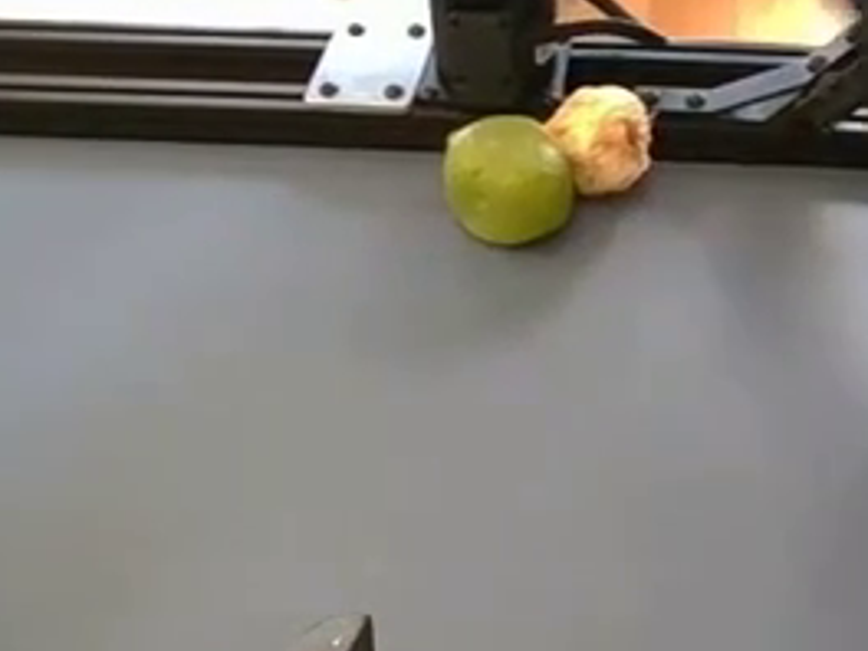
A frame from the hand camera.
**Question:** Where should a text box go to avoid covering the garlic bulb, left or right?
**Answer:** left

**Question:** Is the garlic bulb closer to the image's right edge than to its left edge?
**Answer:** yes

